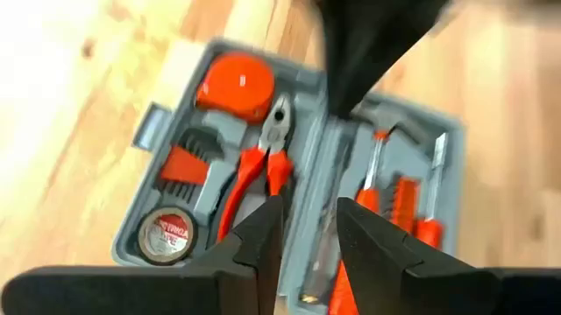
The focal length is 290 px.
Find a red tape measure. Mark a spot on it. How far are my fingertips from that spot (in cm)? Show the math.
Where the fingertips would meet: pixel (309, 209), depth ~ 11.0 cm
Red tape measure: pixel (234, 80), depth ~ 24.2 cm
Forward = object depth - fingertip depth = 24.2 - 11.0 = 13.2 cm
Right of the fingertips ~ -5.1 cm
Down from the fingertips ~ -8.7 cm
Total distance = sqrt(forward**2 + right**2 + down**2) = sqrt(13.2**2 + (-5.1)**2 + (-8.7)**2) = 16.6 cm
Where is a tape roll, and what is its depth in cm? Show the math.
Pixel: (166, 232)
Edge pixels: (138, 235), (194, 235)
Size in the image = 194 - 138 = 56 px
Real size ~ 3.9 cm
Distance from the camera = focal length * real size / size in the image = 290 * 3.9 / 56 = 20.2 cm
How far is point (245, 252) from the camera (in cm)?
6.4
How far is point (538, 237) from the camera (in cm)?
27.2
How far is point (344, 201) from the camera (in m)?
0.101
